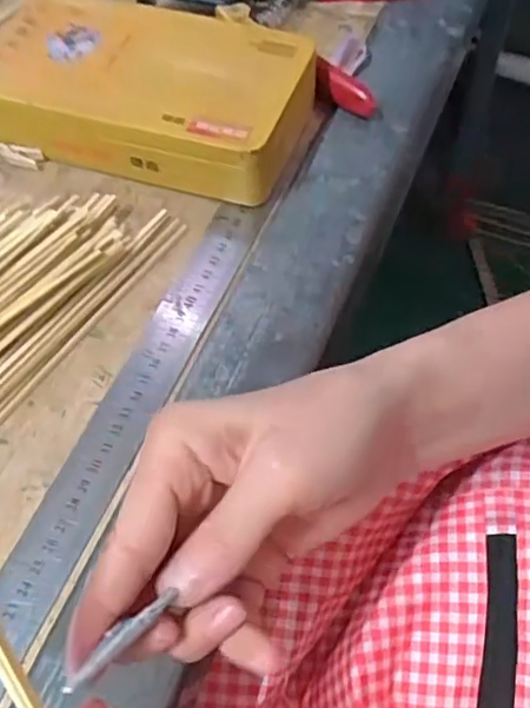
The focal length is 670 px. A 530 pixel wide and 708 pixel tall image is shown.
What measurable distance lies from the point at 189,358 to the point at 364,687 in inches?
6.96

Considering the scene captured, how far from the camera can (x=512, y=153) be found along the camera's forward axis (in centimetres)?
114.0

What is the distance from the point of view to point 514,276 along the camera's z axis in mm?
1302

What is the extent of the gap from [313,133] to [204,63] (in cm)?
7.4

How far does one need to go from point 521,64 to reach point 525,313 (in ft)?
2.852

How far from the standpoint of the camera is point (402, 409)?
24.3cm

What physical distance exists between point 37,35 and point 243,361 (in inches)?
9.57

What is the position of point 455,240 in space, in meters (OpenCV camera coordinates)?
(0.358, -0.200, 1.269)

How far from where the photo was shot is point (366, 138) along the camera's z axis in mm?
420

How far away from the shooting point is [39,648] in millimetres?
262

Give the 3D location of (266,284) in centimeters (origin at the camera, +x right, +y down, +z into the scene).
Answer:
(0.2, -3.3, 35.8)

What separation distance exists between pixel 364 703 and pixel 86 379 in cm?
20.2

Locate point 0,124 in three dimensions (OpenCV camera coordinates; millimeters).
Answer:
(-150, -128, 410)

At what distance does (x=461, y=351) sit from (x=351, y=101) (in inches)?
8.88

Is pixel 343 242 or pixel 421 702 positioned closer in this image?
pixel 421 702

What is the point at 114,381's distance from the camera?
0.333 meters

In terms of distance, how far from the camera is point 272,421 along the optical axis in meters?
0.220

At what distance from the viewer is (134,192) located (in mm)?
403

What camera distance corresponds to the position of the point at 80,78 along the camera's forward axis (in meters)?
0.405
